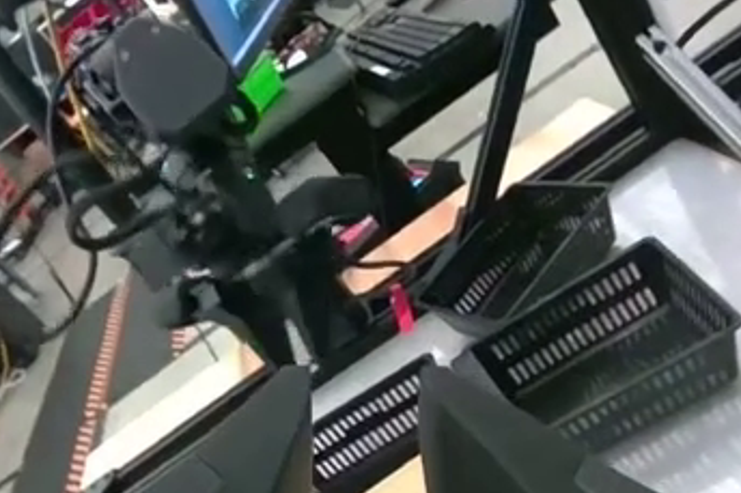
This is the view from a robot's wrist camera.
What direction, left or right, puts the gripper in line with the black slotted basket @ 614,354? right
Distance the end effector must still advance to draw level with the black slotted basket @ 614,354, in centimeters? 35.2
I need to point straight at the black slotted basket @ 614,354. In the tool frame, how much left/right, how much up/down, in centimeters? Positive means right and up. [21.1, -16.9]
